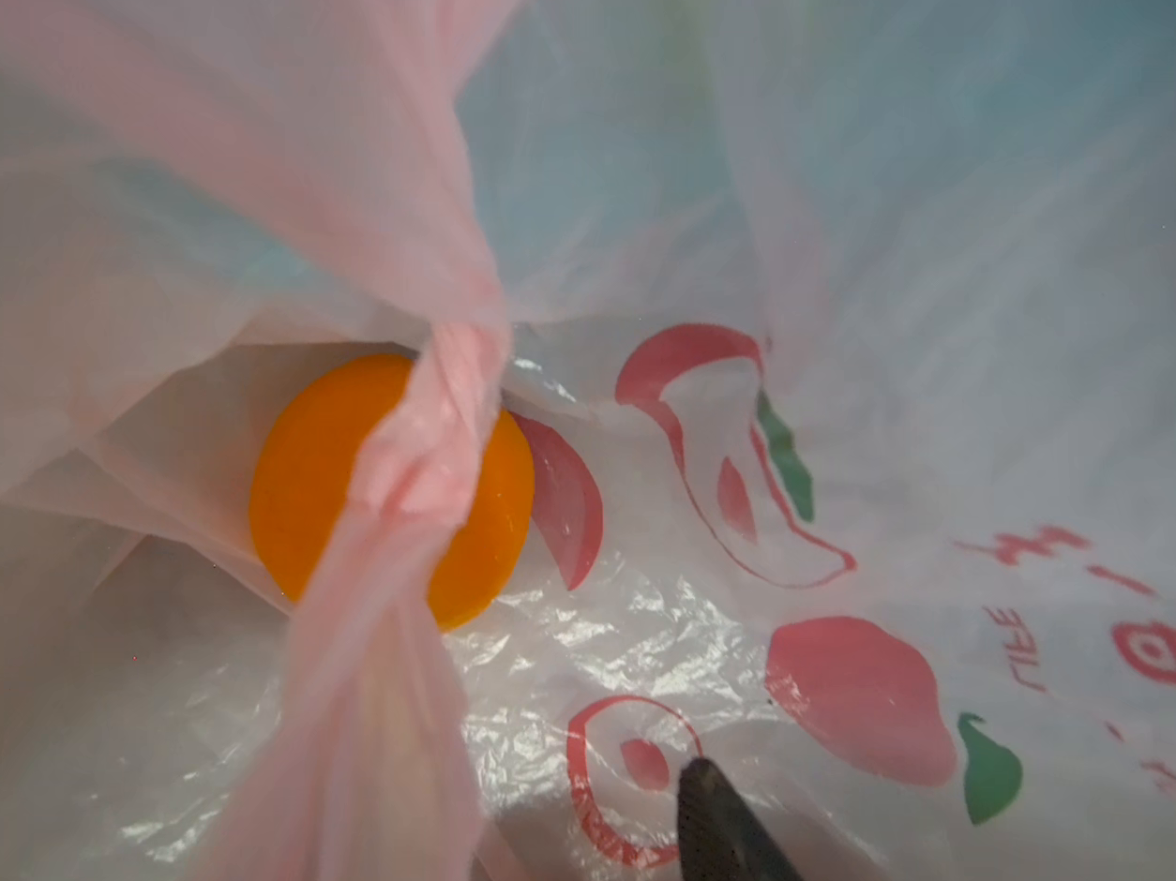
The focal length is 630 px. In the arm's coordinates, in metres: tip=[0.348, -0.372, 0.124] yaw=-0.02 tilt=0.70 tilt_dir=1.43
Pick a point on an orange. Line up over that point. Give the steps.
Orange: at (278, 513)
Spot straight below the gripper: (482, 693)
Offset right in the image ≈ -0.054 m
Offset up in the image ≈ 0.048 m
Image right, in the arm's axes = (cos(yaw), sin(yaw)) = (cos(-0.02), sin(-0.02)) = (1.000, -0.020)
Image up, in the arm's axes = (-sin(yaw), cos(yaw)) = (0.020, 1.000)
Move = offset right × image right + offset up × image up = -0.054 × (1.000, -0.020) + 0.048 × (0.020, 1.000) = (-0.053, 0.049) m
New position = tip + move = (0.348, -0.372) + (-0.053, 0.049) = (0.295, -0.323) m
Length of the move = √((-0.053)² + 0.049²) = 0.072 m
Lined up before moving (within 0.02 m)? 0.072 ≥ 0.02, so no
